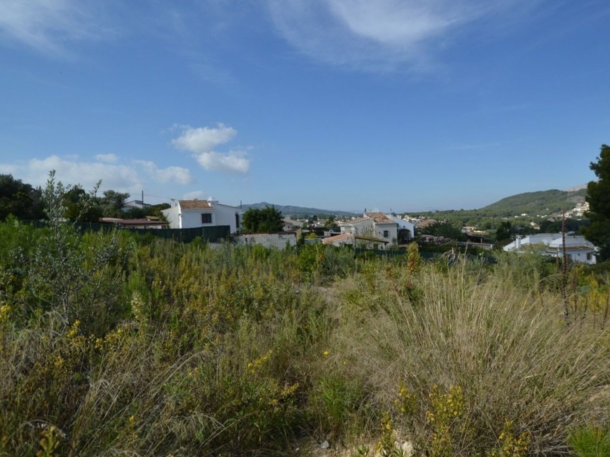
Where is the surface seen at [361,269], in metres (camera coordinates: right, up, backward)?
(0.92, -0.66, -6.82)

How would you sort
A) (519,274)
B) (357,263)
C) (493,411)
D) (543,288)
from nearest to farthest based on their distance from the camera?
(493,411) < (543,288) < (519,274) < (357,263)

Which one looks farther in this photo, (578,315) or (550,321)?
(578,315)

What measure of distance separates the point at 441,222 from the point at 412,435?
197 ft

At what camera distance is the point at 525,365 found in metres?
2.18

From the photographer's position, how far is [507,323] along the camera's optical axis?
2.60 meters

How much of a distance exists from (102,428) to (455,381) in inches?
66.7

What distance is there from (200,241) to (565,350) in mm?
7499

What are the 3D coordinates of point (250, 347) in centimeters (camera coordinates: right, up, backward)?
(-40, -88, -318)

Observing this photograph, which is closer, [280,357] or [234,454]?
[234,454]

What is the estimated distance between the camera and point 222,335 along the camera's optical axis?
141 inches

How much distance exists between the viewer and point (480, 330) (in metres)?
2.45

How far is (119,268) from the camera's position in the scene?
4999 mm

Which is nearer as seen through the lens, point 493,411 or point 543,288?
point 493,411

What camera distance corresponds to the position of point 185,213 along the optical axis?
4268 centimetres

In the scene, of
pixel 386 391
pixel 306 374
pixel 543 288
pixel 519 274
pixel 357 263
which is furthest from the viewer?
pixel 357 263

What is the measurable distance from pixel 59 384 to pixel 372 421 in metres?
1.65

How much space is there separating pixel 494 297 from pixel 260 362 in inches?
63.5

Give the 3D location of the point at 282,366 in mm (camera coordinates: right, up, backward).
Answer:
(-164, -1034, -3193)

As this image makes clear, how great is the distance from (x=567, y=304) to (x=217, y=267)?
4.58m

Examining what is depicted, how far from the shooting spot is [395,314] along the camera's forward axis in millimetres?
3228

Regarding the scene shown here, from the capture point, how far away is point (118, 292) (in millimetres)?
4194

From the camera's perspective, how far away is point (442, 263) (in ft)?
18.5
